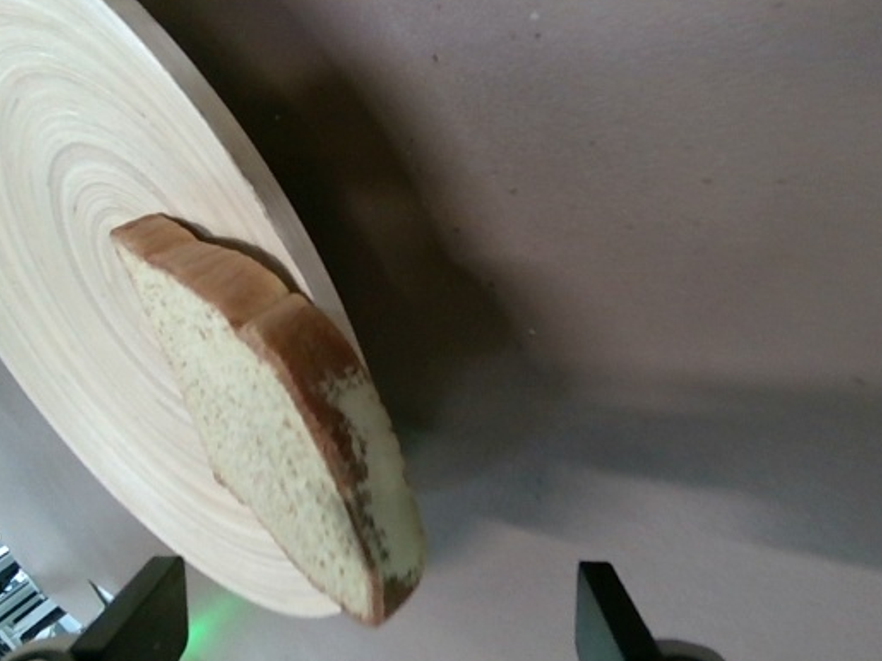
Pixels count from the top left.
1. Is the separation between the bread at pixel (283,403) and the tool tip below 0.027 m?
No
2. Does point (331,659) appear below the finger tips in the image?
Yes.
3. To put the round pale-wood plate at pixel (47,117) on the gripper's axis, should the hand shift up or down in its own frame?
Shift up.
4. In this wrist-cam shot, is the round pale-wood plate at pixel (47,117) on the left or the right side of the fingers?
Easy: left.
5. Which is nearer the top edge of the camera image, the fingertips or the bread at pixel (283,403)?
The bread at pixel (283,403) is nearer the top of the camera image than the fingertips.
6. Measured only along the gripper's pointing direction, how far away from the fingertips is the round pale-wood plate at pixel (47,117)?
Looks like 9.6 cm.
